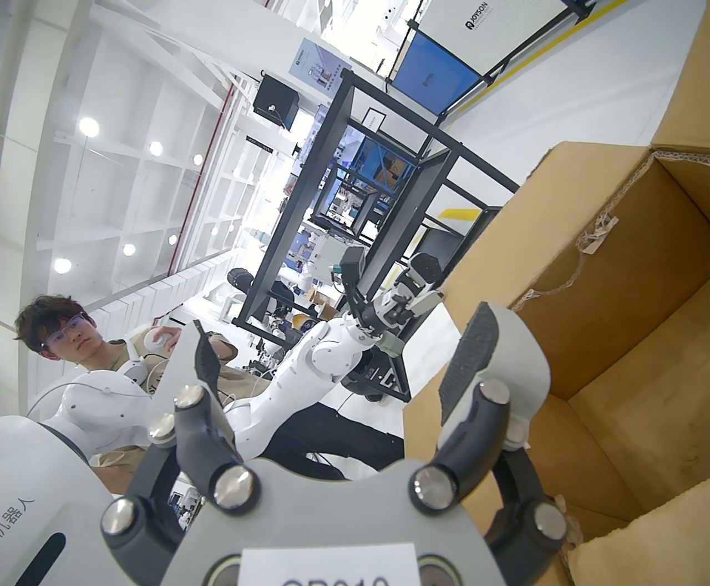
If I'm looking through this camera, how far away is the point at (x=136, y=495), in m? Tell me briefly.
The z-distance from the camera to the point at (x=136, y=495) is 0.065m.
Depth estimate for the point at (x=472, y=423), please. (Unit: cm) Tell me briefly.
Measured from the camera, the point at (x=472, y=423) is 6.6cm away.
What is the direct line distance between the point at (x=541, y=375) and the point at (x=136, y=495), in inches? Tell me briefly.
The point at (x=541, y=375) and the point at (x=136, y=495) sit about 4.5in from each other.
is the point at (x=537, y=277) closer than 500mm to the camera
Yep
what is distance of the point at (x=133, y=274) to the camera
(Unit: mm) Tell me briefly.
Looking through the camera, the point at (x=133, y=274) is about 4771mm away.
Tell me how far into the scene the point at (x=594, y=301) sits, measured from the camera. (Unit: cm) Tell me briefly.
In camera coordinates, the point at (x=594, y=301) has a depth of 23.8cm.
